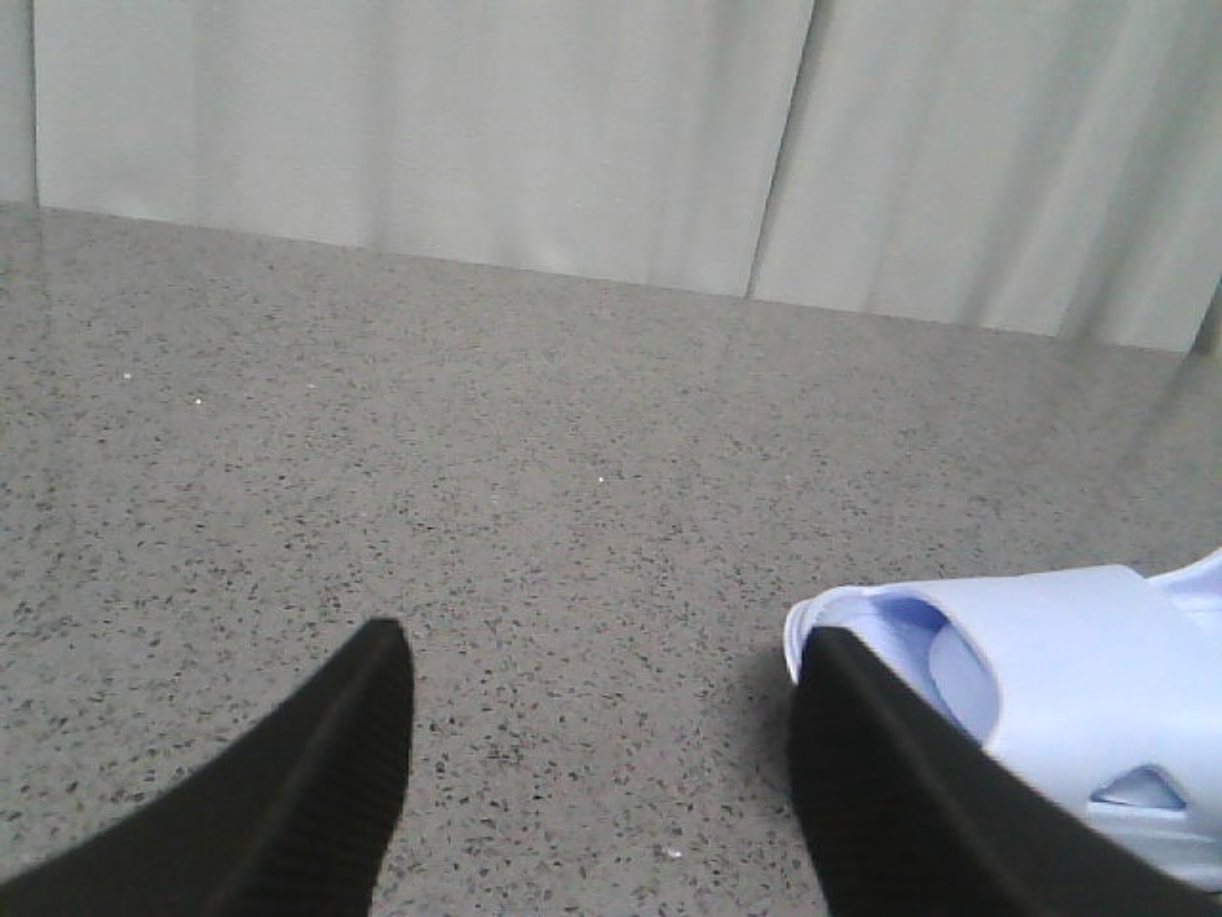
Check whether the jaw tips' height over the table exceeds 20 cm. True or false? False.
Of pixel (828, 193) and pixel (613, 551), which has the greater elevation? It's pixel (828, 193).
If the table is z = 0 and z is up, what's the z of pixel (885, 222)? Its height is 6.3 cm.
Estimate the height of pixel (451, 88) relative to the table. Its height is 9.7 cm.
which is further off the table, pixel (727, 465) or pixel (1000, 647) Pixel (1000, 647) is higher.
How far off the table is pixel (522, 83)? It's 10.8 cm up.
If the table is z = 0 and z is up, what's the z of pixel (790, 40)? Its height is 16.2 cm.
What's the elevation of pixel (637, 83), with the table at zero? Its height is 12.2 cm.
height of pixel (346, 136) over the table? It's 6.3 cm up.
